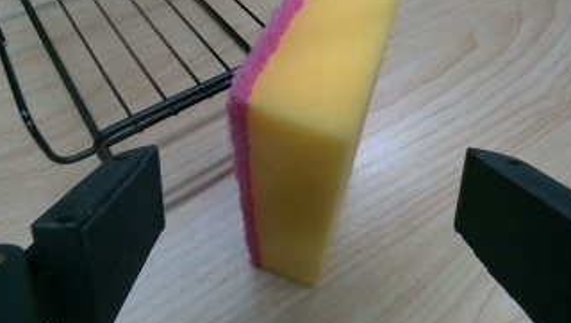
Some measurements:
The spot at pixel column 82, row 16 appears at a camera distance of 10.4 inches.
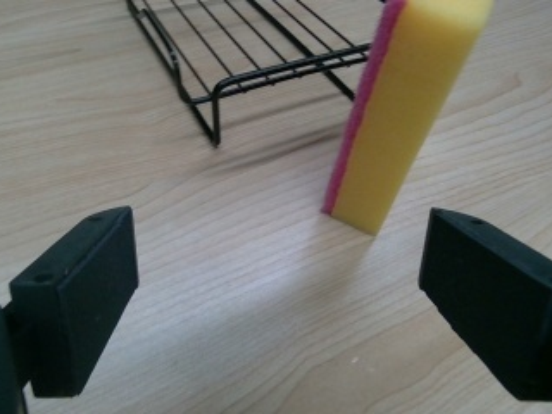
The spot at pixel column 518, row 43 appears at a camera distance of 13.3 inches.
